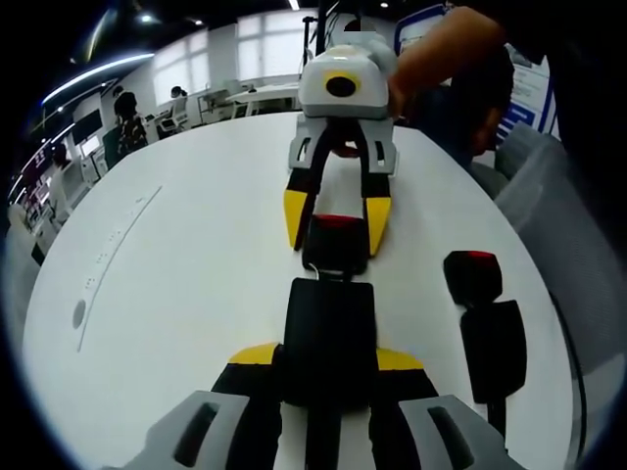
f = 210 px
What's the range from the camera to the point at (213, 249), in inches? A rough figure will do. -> 7 in
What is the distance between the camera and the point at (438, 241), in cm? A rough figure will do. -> 19 cm
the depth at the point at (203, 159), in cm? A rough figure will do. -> 33 cm
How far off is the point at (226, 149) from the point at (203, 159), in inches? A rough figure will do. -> 2 in
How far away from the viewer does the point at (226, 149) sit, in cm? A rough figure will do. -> 35 cm
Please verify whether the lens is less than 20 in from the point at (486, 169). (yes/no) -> No
